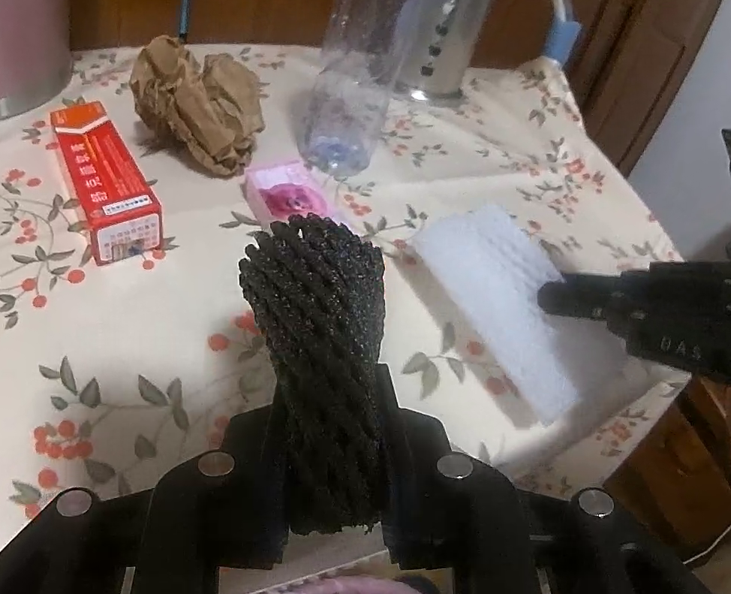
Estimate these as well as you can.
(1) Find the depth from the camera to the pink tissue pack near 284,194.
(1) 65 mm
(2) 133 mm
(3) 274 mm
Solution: 3
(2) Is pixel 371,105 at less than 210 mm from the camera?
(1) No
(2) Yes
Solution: 1
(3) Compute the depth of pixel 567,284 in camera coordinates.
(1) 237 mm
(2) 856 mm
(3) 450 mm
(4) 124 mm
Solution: 1
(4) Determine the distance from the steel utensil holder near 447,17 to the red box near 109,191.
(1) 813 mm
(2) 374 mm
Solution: 2
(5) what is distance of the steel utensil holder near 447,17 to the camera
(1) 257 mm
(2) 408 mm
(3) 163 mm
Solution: 2
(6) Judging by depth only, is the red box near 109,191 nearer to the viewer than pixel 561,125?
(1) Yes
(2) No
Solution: 1
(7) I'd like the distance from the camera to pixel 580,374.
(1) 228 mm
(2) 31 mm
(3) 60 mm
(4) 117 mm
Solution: 1
